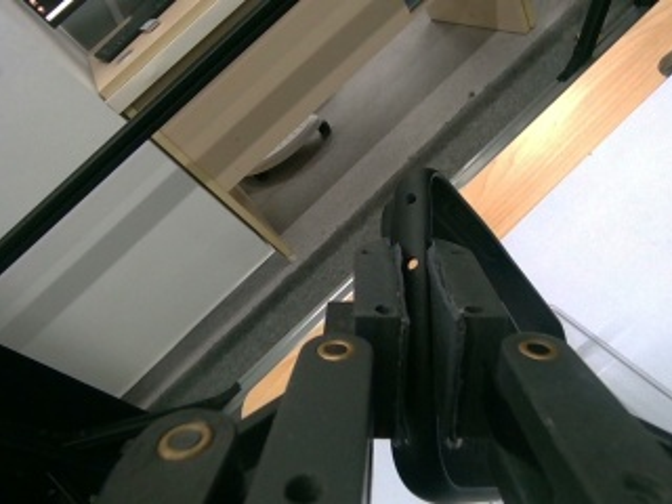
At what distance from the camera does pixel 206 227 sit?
1.368m

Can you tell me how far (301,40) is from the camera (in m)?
1.253

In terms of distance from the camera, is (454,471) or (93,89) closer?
(454,471)

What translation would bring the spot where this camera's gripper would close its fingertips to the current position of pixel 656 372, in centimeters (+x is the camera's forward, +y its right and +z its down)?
(15.7, 18.2, 6.8)

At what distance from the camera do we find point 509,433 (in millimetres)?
66

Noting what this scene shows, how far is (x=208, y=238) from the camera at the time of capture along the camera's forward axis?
1386mm

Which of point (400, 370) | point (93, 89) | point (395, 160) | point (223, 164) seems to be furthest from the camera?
point (395, 160)

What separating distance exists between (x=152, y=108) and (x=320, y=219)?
31.55 inches

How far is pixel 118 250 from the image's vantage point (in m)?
1.279

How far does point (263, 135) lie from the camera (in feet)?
4.419

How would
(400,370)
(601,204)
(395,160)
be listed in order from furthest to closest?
(395,160) → (601,204) → (400,370)

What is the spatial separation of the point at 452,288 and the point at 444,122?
61.13 inches

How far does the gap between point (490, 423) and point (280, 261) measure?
148.1cm

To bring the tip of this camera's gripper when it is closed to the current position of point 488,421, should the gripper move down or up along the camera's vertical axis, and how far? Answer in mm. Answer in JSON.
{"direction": "down", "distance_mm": 22}

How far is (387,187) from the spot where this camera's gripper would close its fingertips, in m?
1.416

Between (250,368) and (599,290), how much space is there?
47.02 inches

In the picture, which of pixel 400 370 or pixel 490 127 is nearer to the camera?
pixel 400 370

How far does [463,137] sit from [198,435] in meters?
1.503

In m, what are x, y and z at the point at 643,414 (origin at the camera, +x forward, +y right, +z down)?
(0.262, 0.185, 0.098)

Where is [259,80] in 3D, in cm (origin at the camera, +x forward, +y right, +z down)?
(125.8, -20.8, -46.9)

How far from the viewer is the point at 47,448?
3.621ft

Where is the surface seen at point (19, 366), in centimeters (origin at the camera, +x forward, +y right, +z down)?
(105.3, -70.5, 25.6)

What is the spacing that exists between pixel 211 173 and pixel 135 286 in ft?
1.302

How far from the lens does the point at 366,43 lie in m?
1.341

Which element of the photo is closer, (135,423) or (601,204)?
(601,204)

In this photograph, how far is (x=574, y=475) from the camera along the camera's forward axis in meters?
0.047

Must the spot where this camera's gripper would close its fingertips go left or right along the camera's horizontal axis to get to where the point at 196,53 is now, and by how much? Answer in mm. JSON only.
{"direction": "left", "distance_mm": 350}
